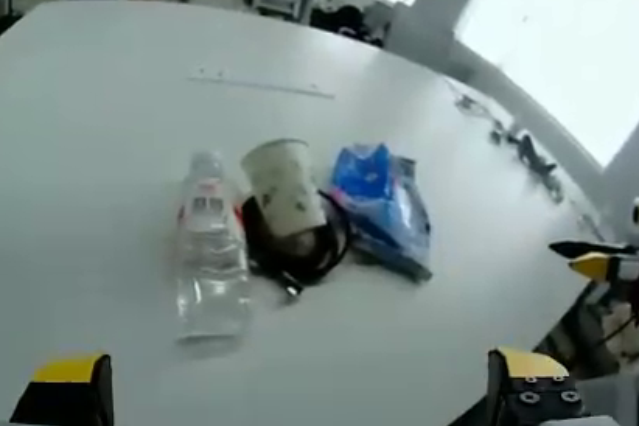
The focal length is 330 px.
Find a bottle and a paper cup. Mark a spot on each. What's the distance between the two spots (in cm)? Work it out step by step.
Bottle: pixel (215, 283), depth ≈ 27.0 cm
Paper cup: pixel (277, 167), depth ≈ 28.6 cm
Gap in the image plane ≈ 11.2 cm
Depth gap = 28.6 − 27.0 = 1.6 cm
Straight-line distance = √(gap in the image plane² + depth gap²) = √(11.2² + 1.6²) = 11.3 cm
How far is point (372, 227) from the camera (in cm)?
34.4
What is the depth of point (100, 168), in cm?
30.9
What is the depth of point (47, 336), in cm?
18.2
